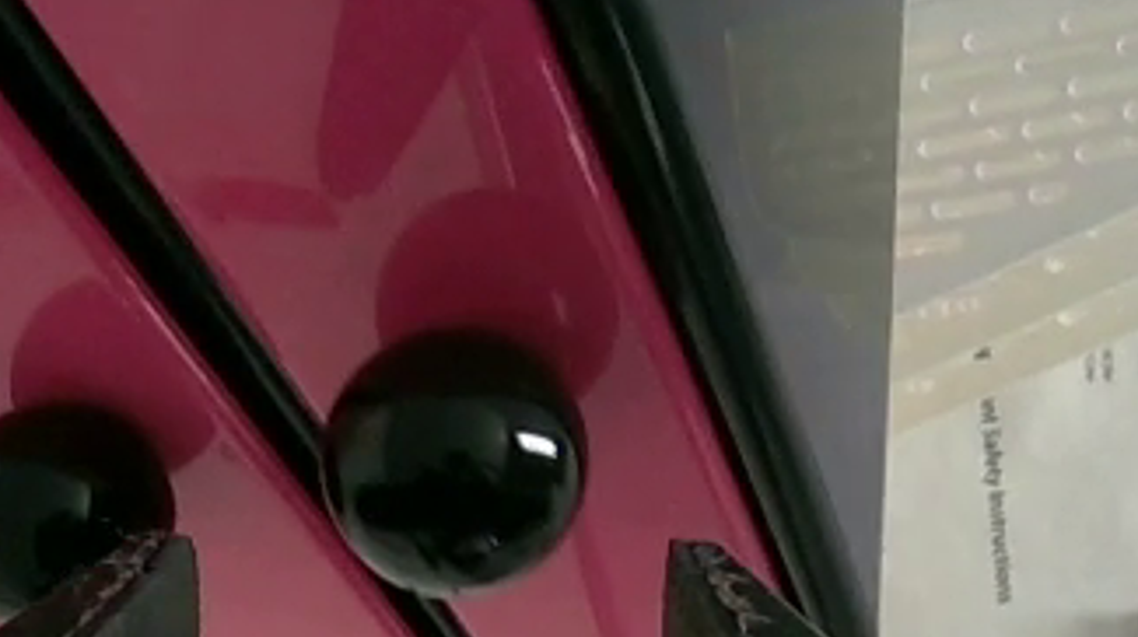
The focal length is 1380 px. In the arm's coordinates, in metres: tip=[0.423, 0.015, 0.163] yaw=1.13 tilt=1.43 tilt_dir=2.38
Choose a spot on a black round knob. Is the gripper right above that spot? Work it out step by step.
Black round knob: pixel (456, 442)
Spot straight below the gripper: (414, 567)
Offset right in the image ~ -0.003 m
Offset up in the image ~ 0.013 m
Image right, in the arm's axes = (cos(yaw), sin(yaw)) = (cos(1.13), sin(1.13)) = (0.427, 0.904)
Image up, in the arm's axes = (-sin(yaw), cos(yaw)) = (-0.904, 0.427)
Move = offset right * image right + offset up * image up = -0.003 * (0.427, 0.904) + 0.013 * (-0.904, 0.427) = (-0.013, 0.003) m
Target = tip + move = (0.423, 0.015) + (-0.013, 0.003) = (0.410, 0.018) m
Distance to move = sqrt((-0.013)**2 + 0.003**2) = 0.013 m
Lined up (within 0.02 m)? 0.013 < 0.02, so yes
